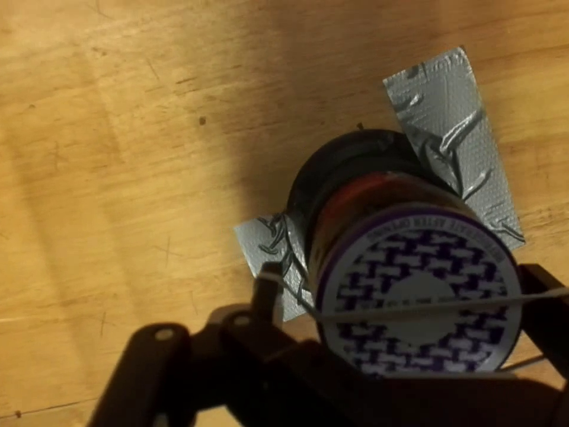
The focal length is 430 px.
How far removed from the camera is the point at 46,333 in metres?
0.304

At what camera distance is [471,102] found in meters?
0.241

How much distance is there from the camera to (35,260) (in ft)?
0.955

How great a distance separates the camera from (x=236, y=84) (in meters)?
0.252

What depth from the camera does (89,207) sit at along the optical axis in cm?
27.9

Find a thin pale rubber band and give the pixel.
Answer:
(422,309)

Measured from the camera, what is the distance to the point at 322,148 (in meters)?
0.254

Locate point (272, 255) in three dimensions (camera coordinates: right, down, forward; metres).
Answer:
(-0.007, 0.026, 0.275)

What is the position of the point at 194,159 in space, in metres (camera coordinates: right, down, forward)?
(-0.053, -0.032, 0.265)

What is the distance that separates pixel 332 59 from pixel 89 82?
0.140m

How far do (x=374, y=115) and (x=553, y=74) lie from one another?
102 millimetres

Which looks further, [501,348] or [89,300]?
[89,300]

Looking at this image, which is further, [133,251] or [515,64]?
[133,251]

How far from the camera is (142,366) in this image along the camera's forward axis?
0.320 feet

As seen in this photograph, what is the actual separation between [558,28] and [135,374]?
262mm

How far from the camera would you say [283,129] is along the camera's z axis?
25.6cm

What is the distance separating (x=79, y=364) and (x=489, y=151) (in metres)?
0.300

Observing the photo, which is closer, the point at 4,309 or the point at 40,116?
the point at 40,116
